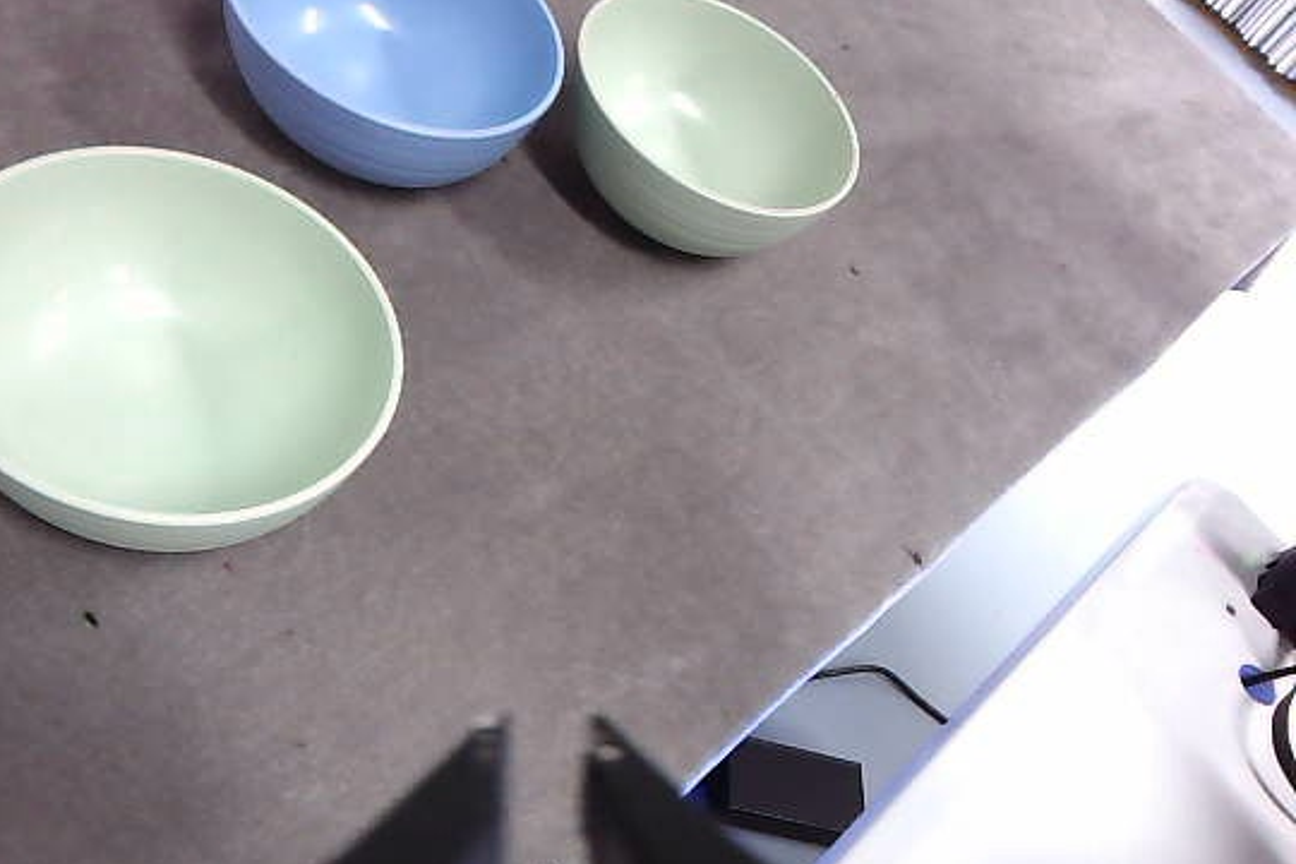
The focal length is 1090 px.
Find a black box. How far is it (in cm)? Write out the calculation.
Location: (793, 793)
Endpoints: (776, 833), (797, 747)
Apparent span = √((797 - 776)² + (833 - 747)²) = 89 px
Physical span ≈ 10.6 cm
Distance = focal length · physical span / apparent span = 1090 · 10.6 / 89 = 129.8 cm
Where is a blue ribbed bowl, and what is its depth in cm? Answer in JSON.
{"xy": [387, 56], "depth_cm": 49.0}
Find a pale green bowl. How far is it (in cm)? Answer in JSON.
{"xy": [142, 339], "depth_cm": 36.9}
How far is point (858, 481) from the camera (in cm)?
47.2
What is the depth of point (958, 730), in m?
0.429
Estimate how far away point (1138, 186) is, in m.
0.699
